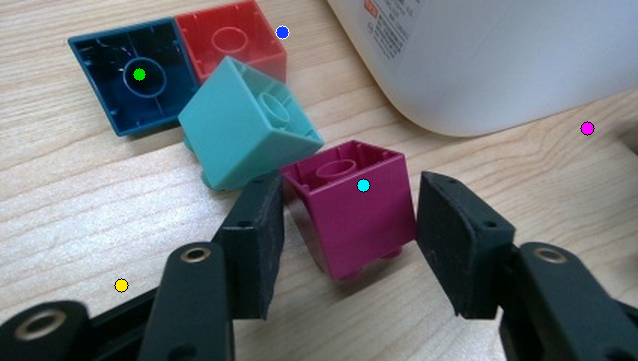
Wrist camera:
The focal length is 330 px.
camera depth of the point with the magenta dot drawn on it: 5.9 inches
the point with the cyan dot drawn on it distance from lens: 3.5 inches
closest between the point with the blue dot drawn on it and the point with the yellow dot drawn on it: The point with the yellow dot drawn on it
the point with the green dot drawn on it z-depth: 4.4 inches
